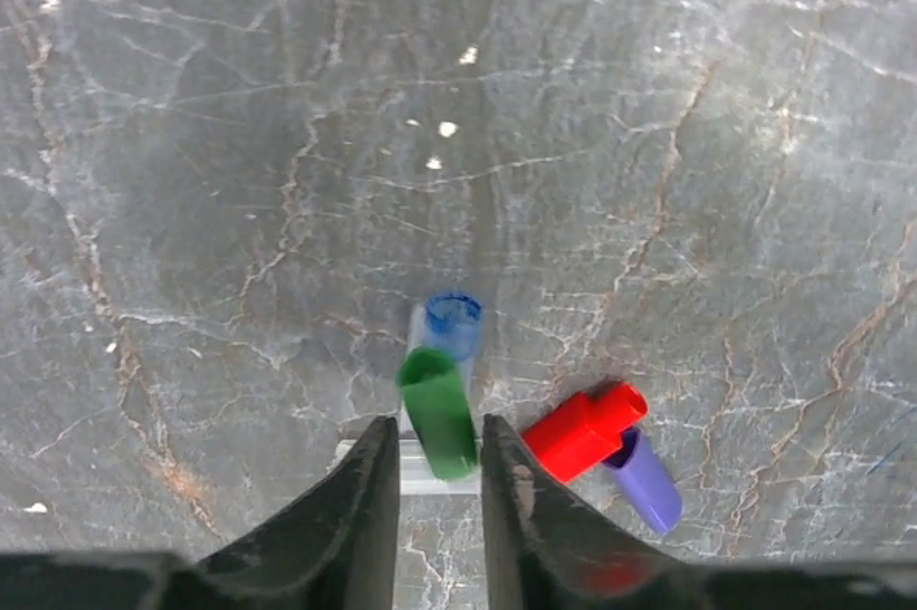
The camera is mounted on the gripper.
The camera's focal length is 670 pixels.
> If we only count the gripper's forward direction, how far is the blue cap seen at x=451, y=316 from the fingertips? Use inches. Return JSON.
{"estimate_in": 0.6}
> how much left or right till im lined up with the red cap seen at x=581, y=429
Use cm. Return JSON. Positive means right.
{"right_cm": 3.3}
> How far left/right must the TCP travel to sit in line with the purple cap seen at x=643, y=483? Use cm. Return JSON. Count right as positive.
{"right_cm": 5.0}
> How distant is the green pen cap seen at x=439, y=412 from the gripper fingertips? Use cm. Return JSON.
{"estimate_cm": 2.0}
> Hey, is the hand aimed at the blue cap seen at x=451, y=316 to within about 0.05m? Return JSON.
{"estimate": true}
